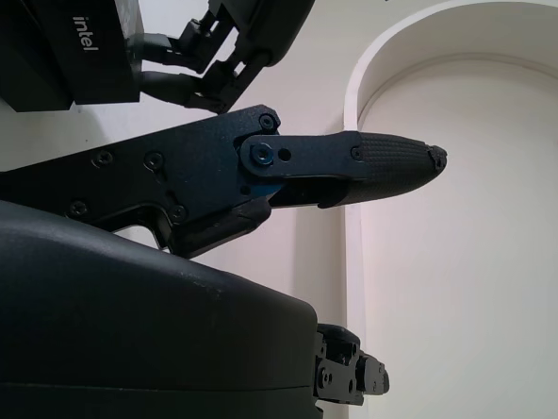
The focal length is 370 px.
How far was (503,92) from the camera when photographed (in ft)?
3.758

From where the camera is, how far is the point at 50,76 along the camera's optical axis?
0.712 ft

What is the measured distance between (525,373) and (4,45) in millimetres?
1040

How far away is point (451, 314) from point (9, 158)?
2.999 feet

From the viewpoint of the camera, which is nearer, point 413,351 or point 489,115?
point 413,351

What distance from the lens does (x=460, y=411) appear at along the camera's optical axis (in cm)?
79.2

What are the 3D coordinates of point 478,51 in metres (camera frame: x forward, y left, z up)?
(1.197, -0.657, 0.521)

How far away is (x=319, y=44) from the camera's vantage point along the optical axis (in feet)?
4.289

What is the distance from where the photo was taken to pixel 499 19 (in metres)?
1.098

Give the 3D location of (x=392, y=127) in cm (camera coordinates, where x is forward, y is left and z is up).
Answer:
(112.7, -34.8, 25.0)

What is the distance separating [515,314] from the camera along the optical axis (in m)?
0.867

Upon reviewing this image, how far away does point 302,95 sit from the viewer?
1231 millimetres

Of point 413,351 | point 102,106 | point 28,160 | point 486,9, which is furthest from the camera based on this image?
point 486,9

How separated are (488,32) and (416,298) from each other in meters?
0.872

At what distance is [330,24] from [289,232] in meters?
0.808

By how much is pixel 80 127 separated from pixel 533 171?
1140 millimetres

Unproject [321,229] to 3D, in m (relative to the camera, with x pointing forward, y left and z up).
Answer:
(1.051, -0.122, -0.058)

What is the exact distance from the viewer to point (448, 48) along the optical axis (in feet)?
3.869

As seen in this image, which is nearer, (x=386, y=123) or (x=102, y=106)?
(x=102, y=106)

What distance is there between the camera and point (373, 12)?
1340 millimetres

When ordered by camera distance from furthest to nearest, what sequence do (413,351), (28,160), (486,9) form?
(486,9) → (413,351) → (28,160)

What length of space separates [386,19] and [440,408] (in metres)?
1.239

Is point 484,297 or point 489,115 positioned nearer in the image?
point 484,297
